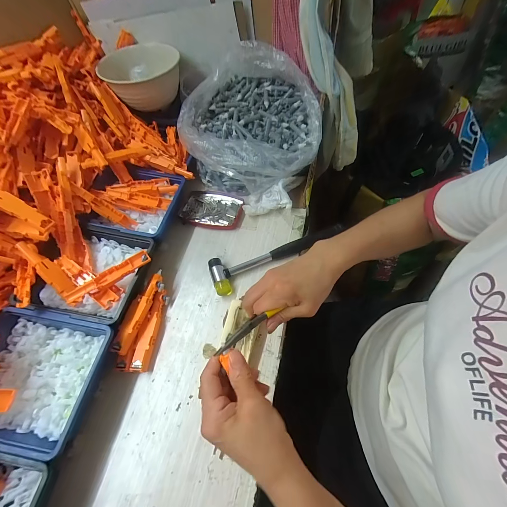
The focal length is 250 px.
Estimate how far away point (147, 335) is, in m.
0.364
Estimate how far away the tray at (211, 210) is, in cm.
48.8
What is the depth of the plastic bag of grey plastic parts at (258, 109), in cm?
49.7
